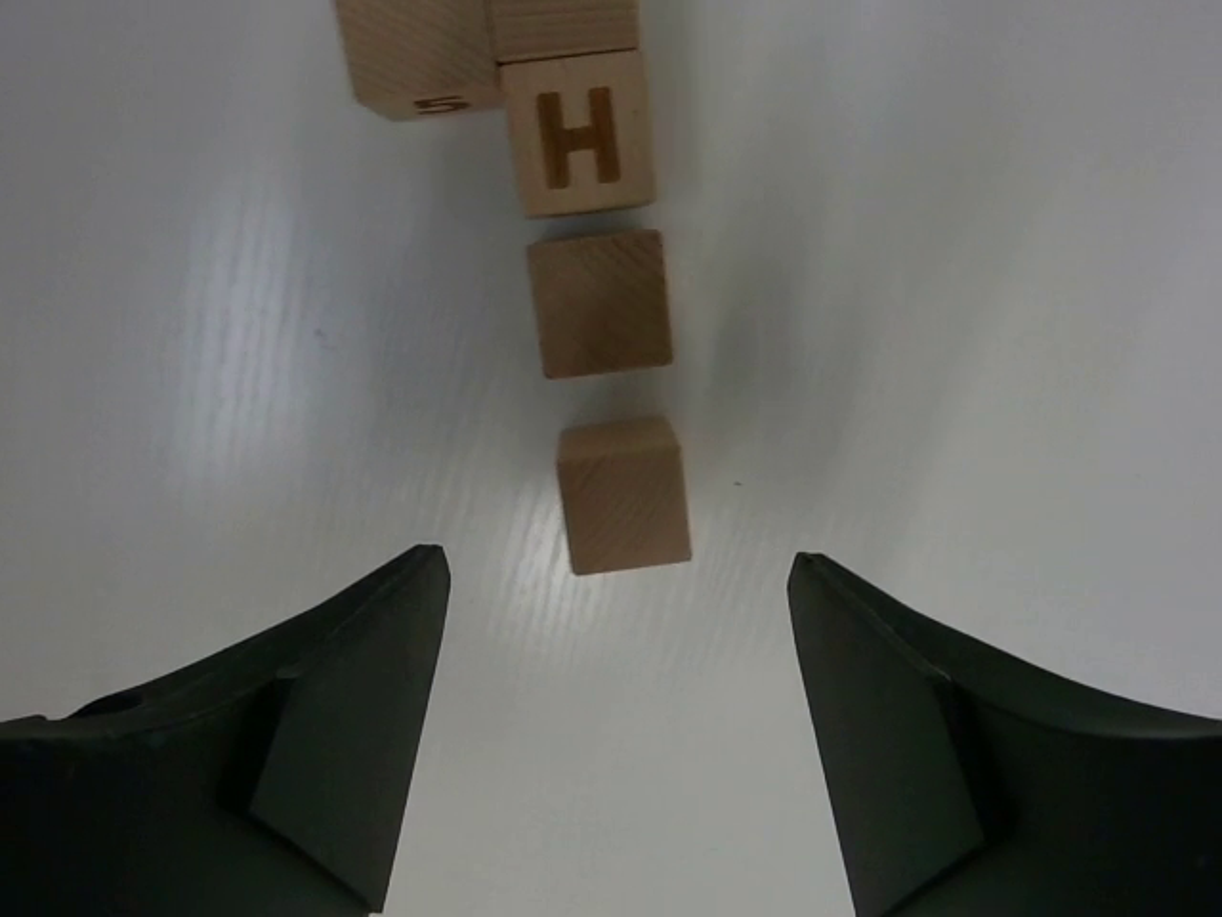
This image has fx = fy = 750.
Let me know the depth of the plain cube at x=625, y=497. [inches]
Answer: 6.8
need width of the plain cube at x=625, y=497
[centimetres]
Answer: 2.8
